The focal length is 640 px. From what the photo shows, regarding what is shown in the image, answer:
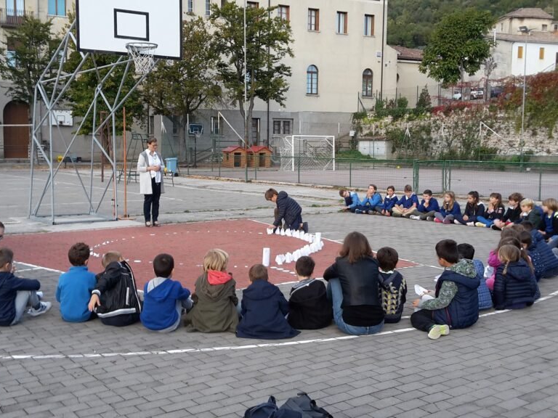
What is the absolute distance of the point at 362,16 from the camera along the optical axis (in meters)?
59.7

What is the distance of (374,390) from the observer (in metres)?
5.54

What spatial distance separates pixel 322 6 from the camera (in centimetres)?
5754

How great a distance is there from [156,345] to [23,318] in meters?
1.94

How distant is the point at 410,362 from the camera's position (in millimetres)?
6276

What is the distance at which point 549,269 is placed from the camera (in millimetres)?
10082

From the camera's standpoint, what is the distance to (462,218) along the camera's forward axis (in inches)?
655

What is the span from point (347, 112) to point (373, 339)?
2143 inches

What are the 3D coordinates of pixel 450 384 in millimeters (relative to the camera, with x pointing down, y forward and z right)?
(1549, 5722, 1514)

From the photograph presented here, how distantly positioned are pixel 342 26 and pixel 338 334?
181 ft

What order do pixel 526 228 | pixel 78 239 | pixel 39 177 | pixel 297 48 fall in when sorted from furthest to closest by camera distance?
pixel 297 48 → pixel 39 177 → pixel 78 239 → pixel 526 228

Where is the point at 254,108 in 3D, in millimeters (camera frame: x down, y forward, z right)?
(-8784, 55653, -2133)

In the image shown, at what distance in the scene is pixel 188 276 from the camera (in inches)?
386

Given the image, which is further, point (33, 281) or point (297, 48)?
point (297, 48)

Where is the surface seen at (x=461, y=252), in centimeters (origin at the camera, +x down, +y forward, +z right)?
(52, 767, 216)

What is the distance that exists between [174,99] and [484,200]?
94.6ft

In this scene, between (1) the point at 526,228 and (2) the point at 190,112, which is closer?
(1) the point at 526,228

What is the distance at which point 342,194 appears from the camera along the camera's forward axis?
19.0m

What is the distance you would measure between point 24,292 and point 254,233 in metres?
7.84

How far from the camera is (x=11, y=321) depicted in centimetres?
712

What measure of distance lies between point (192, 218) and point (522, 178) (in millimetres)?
19190

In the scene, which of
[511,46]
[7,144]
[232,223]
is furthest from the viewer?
[511,46]

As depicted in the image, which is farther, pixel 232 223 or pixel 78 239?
pixel 232 223
